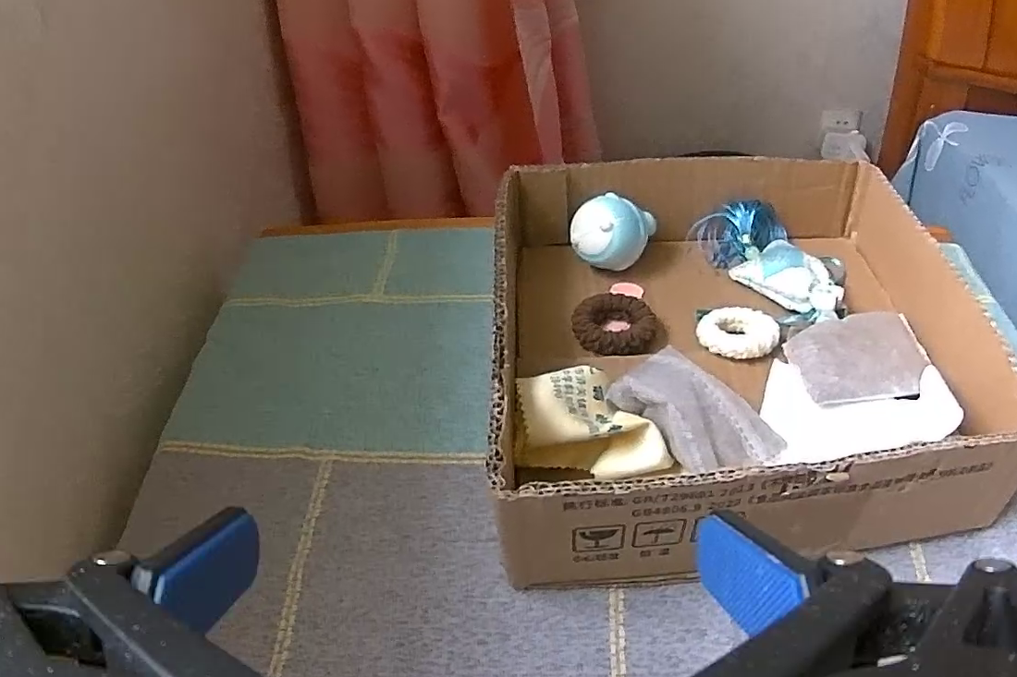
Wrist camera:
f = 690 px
Question: the round pale-blue plush toy how wide
[centimeters] Format: JSON
Answer: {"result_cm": 4.9}

Question: What is the distance between the blue tasselled fabric charm near (779, 268) and the round pale-blue plush toy near (609, 230), measured point to point in centimeters? Format: JSON
Answer: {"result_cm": 10.8}

Question: Given the grey folded cloth near (689, 410) and the round pale-blue plush toy, return the one closer to the camera. Format: JSON
Answer: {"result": "grey folded cloth"}

Question: Which one is deeper in the image, the white cloth near (856, 417) or the blue tasselled fabric charm? Format: JSON
Answer: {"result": "blue tasselled fabric charm"}

Question: What's the z-distance of the pale yellow printed cloth near (585, 420) from the camera in centimeters? Format: JSON
Answer: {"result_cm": 30.5}

